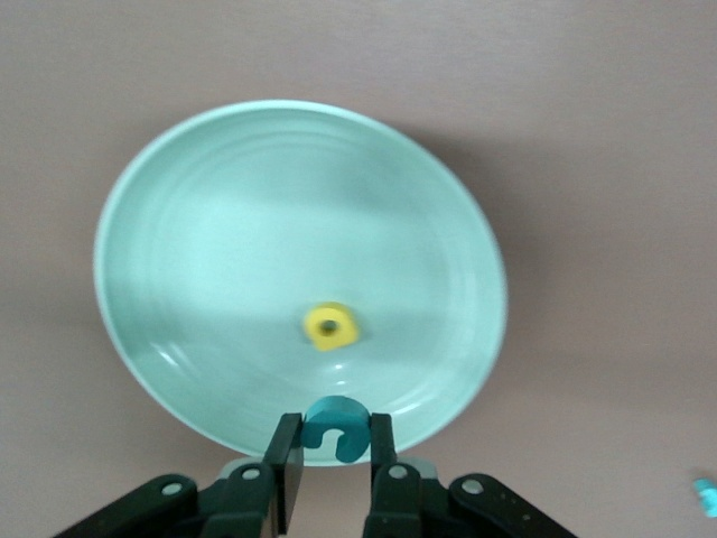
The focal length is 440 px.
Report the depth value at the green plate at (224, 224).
219 mm, roughly.
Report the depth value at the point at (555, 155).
199 mm, roughly.
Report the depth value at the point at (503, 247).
219 mm, roughly.
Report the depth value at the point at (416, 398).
242 mm, roughly.
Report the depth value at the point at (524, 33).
180 mm, roughly.
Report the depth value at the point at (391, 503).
100 mm, roughly.
